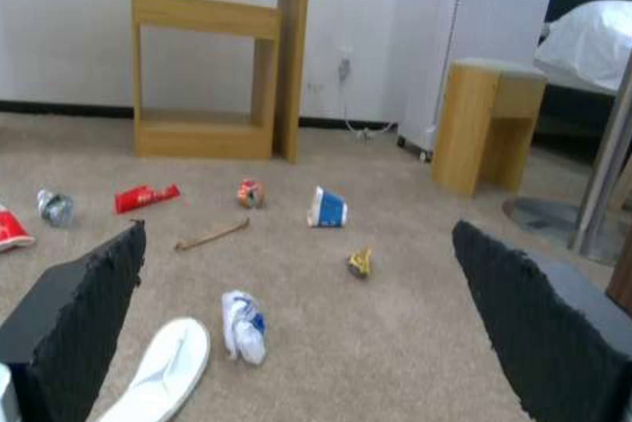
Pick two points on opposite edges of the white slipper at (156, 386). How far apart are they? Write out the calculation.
Physical size ≈ 8.9 cm
Endpoints: (136, 373), (182, 404)
Size in the image = √((182 − 136)² + (404 − 373)²) = 55 px
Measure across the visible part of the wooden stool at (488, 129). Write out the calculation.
Physical size ≈ 40.8 cm
Endpoints: (440, 119), (531, 138)
Size in the image = √((531 − 440)² + (138 − 119)²) = 93 px
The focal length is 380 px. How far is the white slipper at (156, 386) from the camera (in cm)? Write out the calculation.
Depth = focal length × physical size ÷ size in the image = 380 × 8.9 ÷ 55 = 61.5 cm
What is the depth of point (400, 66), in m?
2.380
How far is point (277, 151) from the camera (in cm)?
178.5
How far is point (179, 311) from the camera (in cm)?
78.5
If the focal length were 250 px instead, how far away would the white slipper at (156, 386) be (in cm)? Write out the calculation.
Depth = focal length × physical size ÷ size in the image = 250 × 8.9 ÷ 55 = 40.5 cm
